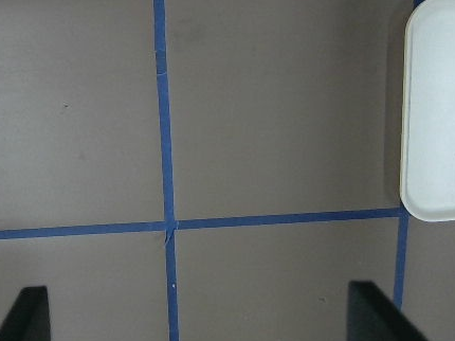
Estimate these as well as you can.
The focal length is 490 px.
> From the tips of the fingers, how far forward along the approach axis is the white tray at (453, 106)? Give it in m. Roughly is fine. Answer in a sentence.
Depth-wise, along the approach, the white tray at (453, 106) lies in front of the fingers by 0.32 m.
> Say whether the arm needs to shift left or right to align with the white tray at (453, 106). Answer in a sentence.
In this image, the white tray at (453, 106) sits on the gripper's right.
